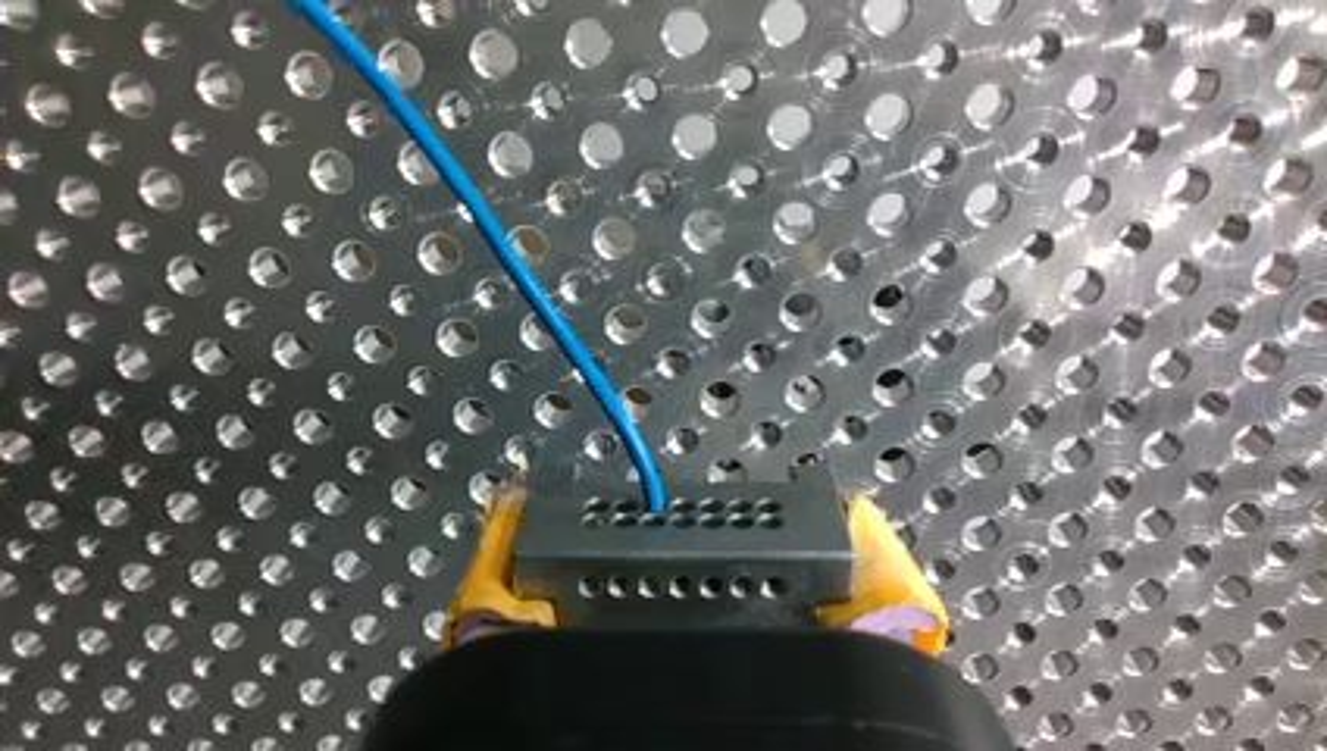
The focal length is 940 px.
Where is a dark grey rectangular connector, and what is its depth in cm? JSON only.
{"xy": [730, 561], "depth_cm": 11.2}
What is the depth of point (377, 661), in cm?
26.0
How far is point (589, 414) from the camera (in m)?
0.227
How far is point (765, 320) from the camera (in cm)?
21.4
